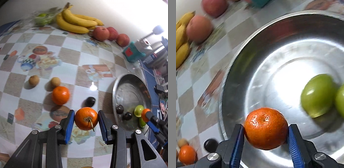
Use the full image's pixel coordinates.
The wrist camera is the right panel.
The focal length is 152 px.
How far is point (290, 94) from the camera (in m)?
0.205
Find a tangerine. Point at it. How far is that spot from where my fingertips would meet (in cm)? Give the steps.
Where the fingertips would meet: at (265, 131), depth ≈ 12.9 cm
Tangerine: at (266, 128), depth ≈ 10.7 cm
Ahead = object depth - fingertip depth = 10.7 - 12.9 = -2.2 cm
Right of the fingertips ≈ 0.1 cm
Down from the fingertips ≈ -0.8 cm
Total distance = √(ahead² + right² + down²) = √((-2.2)² + 0.1² + (-0.8)²) = 2.3 cm
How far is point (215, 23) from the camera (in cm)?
37.9
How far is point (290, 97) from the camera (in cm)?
20.4
